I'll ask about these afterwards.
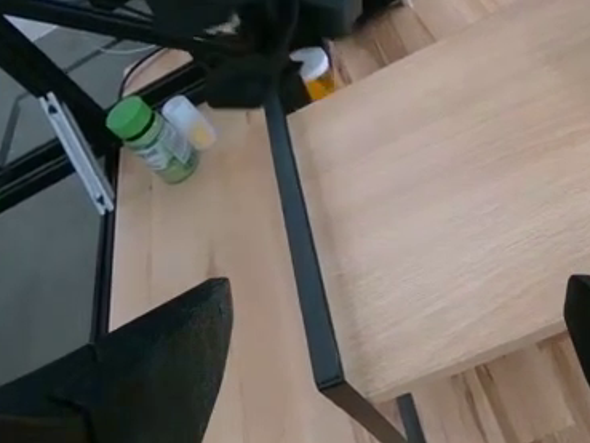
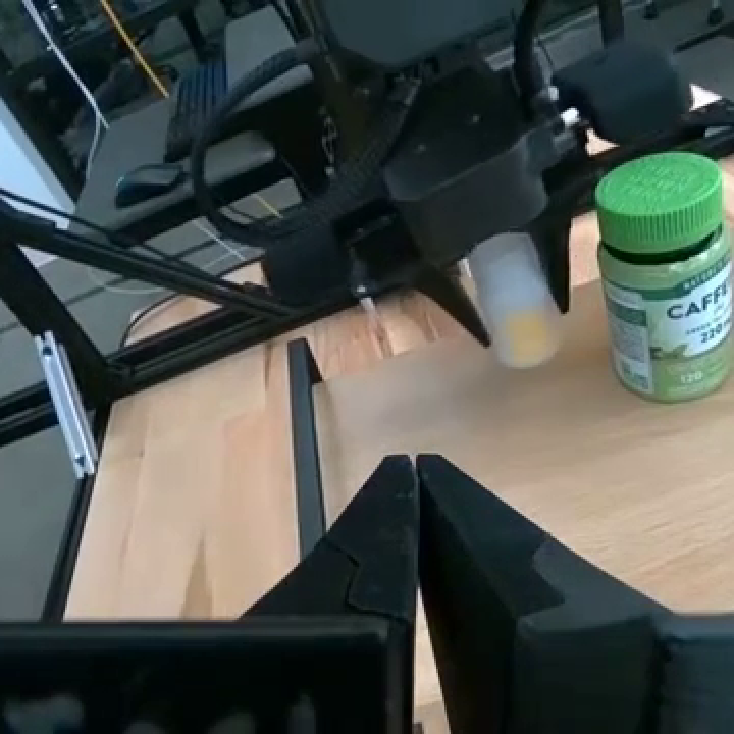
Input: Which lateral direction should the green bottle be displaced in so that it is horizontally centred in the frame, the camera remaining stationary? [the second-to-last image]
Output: right
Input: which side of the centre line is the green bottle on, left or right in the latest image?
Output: right
